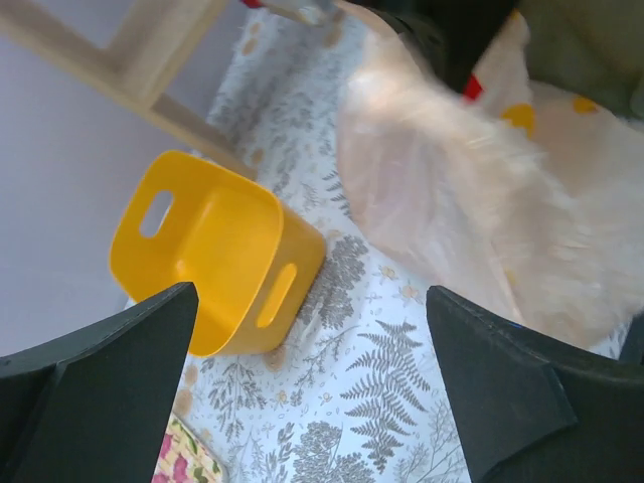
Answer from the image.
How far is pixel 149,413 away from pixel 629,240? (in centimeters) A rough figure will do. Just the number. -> 41
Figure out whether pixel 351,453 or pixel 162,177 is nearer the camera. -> pixel 351,453
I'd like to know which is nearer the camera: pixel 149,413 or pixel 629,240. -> pixel 149,413
